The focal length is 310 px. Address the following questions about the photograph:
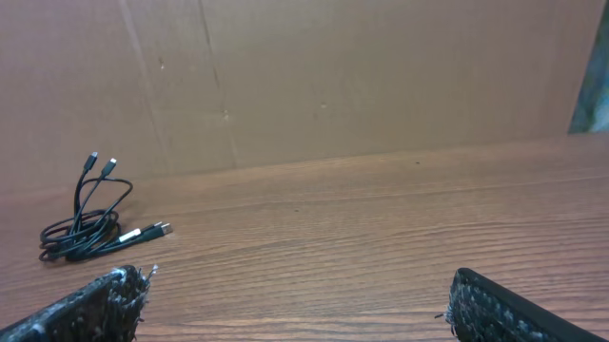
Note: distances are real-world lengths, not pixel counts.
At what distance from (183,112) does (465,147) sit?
0.55m

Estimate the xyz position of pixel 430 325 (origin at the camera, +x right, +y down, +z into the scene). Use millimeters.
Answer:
(115, 139, 273)

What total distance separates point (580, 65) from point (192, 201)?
0.72m

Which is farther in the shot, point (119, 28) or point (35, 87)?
point (35, 87)

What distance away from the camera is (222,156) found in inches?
25.08

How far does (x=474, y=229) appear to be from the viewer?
0.38 meters

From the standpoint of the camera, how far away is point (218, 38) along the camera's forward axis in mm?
546

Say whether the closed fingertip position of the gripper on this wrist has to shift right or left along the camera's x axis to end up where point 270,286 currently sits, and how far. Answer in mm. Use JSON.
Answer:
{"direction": "left", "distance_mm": 34}

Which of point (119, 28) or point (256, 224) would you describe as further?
point (119, 28)

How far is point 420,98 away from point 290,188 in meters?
0.29

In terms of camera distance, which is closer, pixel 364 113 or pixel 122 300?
pixel 122 300

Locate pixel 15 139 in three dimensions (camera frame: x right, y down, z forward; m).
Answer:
(-0.601, -0.064, 0.642)

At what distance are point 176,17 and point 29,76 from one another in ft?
1.06

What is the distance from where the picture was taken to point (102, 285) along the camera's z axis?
0.07 metres

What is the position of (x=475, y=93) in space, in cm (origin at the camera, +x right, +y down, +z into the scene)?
(31.8, -13.9, 56.2)

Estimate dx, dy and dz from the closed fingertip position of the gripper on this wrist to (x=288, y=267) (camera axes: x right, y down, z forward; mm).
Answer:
(-15, 81, 268)

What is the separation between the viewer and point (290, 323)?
0.963 ft

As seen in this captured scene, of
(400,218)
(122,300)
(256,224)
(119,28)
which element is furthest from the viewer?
(119,28)

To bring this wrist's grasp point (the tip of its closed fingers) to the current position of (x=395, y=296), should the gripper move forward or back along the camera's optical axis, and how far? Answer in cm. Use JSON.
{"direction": "forward", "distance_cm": 21.0}

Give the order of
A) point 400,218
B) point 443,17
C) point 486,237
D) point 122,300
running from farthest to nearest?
point 443,17
point 400,218
point 486,237
point 122,300

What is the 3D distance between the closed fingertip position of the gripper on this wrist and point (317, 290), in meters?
0.25

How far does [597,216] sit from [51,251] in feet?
2.34

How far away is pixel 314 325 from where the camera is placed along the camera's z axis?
288 millimetres

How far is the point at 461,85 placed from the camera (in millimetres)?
557

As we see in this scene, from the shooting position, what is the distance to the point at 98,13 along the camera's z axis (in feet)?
1.77

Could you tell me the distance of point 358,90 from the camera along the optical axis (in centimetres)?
57.1

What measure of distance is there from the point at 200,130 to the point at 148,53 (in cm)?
16.5
